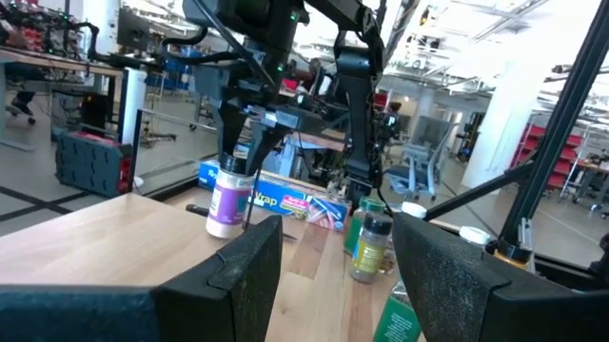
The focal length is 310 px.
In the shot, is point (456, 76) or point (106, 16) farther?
point (456, 76)

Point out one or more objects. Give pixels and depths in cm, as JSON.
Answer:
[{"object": "spice jar", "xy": [228, 199], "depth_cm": 38.5}]

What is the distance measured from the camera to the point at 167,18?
4061 mm

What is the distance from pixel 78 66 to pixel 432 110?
432.0 cm

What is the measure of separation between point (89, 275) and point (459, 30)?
16.331 feet

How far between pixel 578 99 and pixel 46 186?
2.801 meters

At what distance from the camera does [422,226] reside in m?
0.091

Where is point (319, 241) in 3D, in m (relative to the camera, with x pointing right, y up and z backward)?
(0.023, -0.126, -0.574)

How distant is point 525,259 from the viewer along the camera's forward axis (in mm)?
476

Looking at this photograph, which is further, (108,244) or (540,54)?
(540,54)

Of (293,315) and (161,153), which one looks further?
(161,153)

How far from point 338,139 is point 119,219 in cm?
183.6

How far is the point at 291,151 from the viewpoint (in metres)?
2.365

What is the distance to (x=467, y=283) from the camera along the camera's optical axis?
64 mm

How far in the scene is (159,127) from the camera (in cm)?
427.3

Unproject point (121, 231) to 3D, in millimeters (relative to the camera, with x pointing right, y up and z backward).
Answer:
(-225, -70, -372)

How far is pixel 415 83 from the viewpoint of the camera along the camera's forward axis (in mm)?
4529

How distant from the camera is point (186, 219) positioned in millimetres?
440
